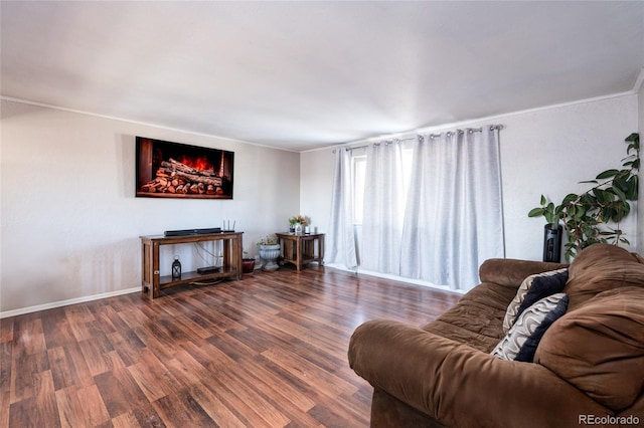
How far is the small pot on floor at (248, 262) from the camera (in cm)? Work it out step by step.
Endpoints: (245, 251), (245, 273)
Real span ≈ 37.6 cm
Span in the image = 273 - 251 = 22 px
Focal length ≈ 280 px
Distance = focal length * real span / span in the image = 280 * 37.6 / 22 = 478.5 cm
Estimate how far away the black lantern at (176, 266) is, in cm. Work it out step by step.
Endpoints: (176, 256), (176, 279)
Real span ≈ 32.3 cm
Span in the image = 279 - 256 = 23 px
Distance = focal length * real span / span in the image = 280 * 32.3 / 23 = 393.2 cm
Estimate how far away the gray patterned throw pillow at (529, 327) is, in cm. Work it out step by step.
Endpoints: (562, 292), (509, 360)
Real span ≈ 33.9 cm
Span in the image = sqrt((562 - 509)^2 + (360 - 292)^2) = 86 px
Distance = focal length * real span / span in the image = 280 * 33.9 / 86 = 110.4 cm
